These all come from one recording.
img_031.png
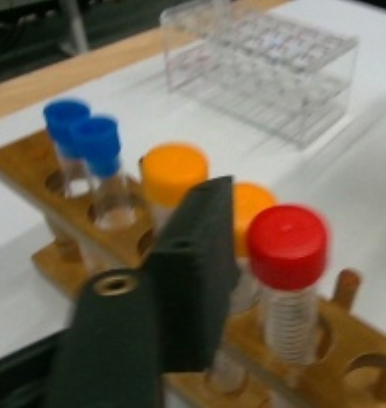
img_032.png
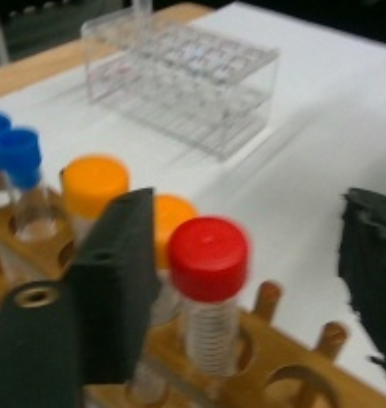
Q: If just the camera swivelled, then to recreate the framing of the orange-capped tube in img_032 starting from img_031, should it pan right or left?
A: right
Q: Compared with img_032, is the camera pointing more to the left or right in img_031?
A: left
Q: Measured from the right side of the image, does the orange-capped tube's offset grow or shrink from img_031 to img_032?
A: grow
